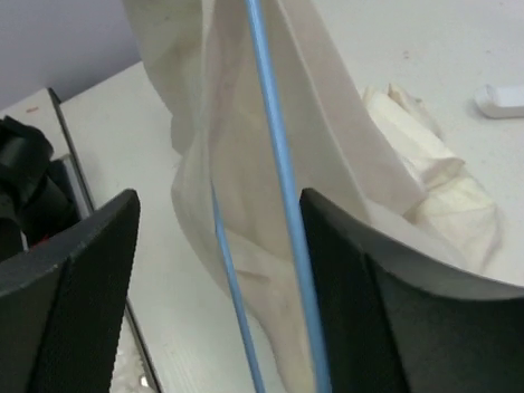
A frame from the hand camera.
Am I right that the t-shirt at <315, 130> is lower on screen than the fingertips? No.
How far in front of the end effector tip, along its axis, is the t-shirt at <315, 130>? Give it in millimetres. 32 millimetres or so.
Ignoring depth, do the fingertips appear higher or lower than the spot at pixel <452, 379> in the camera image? In the camera image, the fingertips appear higher than the spot at pixel <452, 379>.
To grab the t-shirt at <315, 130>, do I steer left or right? Right, as far as I can tell.
